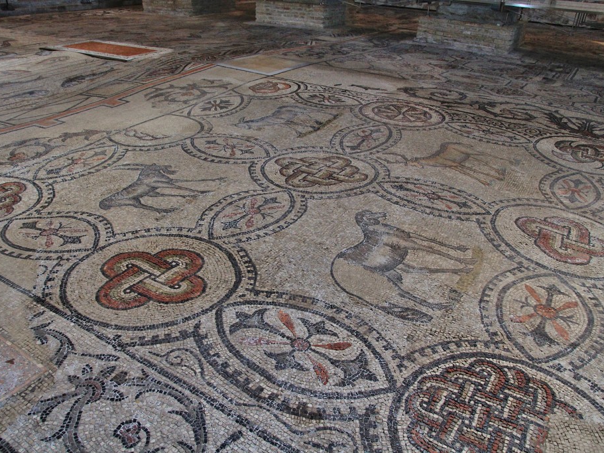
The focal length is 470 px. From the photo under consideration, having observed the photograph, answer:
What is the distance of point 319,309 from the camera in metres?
2.19

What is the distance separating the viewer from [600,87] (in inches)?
229

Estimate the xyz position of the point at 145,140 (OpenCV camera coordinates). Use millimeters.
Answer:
(-1339, -732, 3960)

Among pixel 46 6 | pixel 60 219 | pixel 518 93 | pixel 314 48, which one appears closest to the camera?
pixel 60 219

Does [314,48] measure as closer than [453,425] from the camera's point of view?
No

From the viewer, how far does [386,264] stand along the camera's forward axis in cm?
252

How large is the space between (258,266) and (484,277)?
1172 mm

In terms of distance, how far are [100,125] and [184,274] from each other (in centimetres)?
256

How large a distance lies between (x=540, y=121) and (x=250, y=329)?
154 inches

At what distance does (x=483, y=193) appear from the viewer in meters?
3.25

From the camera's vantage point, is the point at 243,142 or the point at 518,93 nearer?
the point at 243,142

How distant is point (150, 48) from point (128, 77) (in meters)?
1.71

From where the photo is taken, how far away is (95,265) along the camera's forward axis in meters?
2.42

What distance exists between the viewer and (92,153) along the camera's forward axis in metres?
3.71

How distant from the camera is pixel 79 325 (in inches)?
80.2

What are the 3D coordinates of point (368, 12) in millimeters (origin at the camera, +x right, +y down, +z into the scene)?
(1679, -5382, 11773)

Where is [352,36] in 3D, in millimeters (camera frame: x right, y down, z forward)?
(926, -3508, 8628)

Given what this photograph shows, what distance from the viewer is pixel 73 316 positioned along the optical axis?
82.0 inches

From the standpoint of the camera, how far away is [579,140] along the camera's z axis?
13.7 ft

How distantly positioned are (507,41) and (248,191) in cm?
612

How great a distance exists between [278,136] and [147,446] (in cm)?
301

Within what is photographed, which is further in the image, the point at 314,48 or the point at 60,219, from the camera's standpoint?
the point at 314,48

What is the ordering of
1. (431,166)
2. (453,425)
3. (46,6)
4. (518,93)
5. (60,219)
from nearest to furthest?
(453,425), (60,219), (431,166), (518,93), (46,6)
